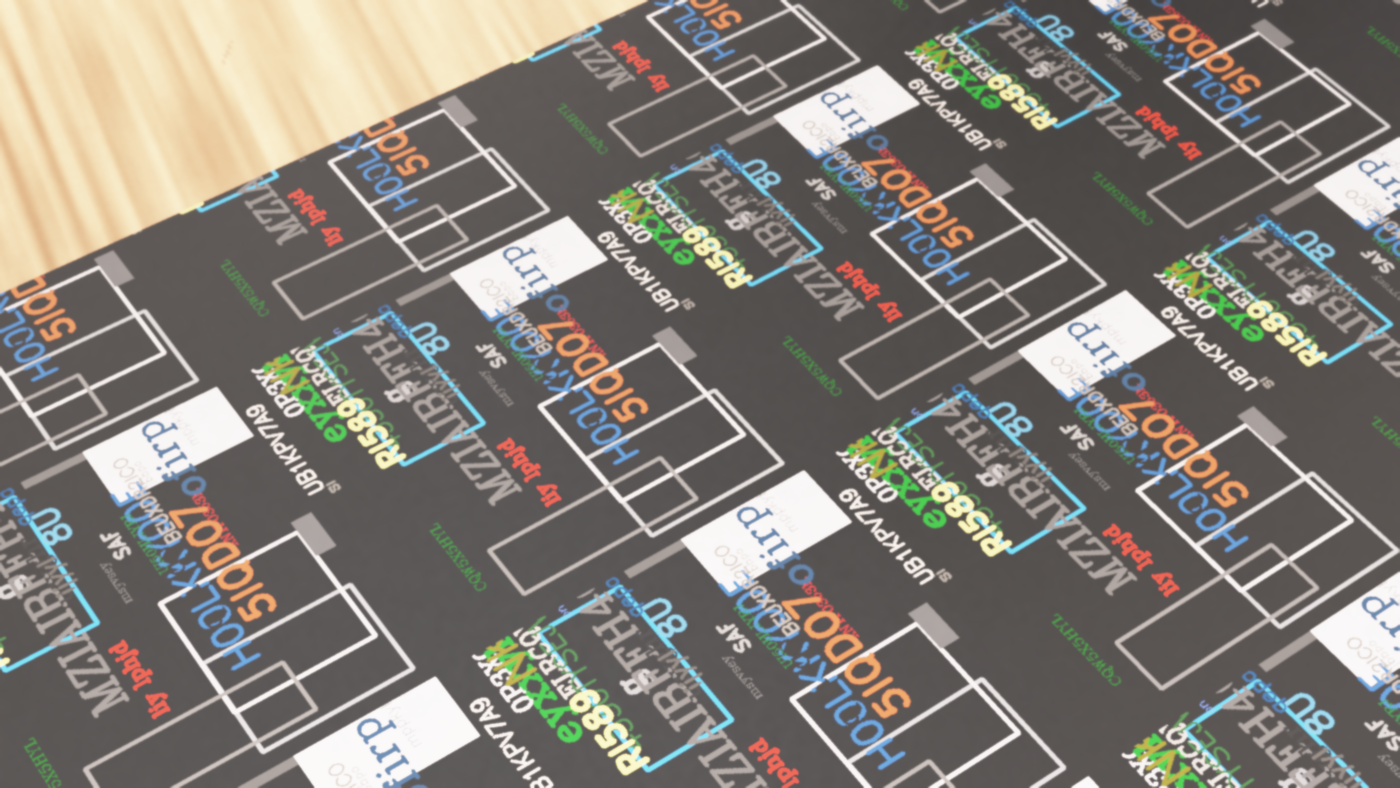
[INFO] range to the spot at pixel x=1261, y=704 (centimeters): 28.6
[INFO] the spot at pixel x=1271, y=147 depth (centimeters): 34.7
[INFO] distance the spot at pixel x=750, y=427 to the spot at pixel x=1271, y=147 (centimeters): 9.2
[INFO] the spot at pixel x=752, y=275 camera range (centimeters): 33.0
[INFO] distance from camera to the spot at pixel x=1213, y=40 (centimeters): 36.2
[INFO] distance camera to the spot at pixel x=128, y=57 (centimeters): 37.7
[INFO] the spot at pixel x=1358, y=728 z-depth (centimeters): 28.4
